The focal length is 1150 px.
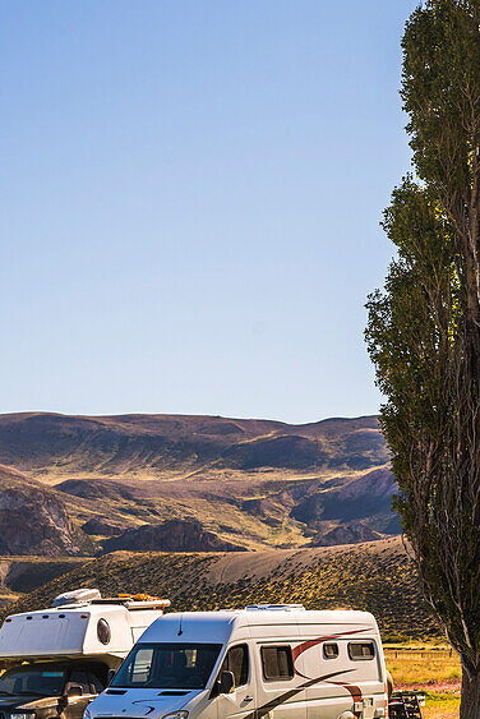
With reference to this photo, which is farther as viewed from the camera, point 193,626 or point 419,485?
point 193,626

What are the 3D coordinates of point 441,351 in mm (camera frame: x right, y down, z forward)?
(2892, -111, 16428)

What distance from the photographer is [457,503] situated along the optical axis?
52.2 feet

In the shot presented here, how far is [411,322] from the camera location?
652 inches

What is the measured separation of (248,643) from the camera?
1915cm

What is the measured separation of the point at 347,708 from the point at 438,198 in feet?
33.1

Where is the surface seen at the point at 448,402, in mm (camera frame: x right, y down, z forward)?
(2974, 617, 16281)

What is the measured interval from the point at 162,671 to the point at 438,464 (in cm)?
601

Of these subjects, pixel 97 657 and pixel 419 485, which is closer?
pixel 419 485

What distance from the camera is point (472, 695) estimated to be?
1597 cm

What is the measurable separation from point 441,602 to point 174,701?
4668mm

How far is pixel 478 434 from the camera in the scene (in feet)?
53.0

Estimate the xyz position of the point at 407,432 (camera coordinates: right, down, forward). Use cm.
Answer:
(241, 104, 1646)

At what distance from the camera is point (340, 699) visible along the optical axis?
69.9 feet

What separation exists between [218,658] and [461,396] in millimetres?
5957

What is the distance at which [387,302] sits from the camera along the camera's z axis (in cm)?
1697

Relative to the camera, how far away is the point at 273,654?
19.7 metres

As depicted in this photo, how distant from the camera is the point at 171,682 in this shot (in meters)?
18.6

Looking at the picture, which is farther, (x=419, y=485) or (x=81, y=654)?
(x=81, y=654)

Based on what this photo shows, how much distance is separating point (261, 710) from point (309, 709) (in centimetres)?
151

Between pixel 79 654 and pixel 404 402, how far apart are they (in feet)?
31.2
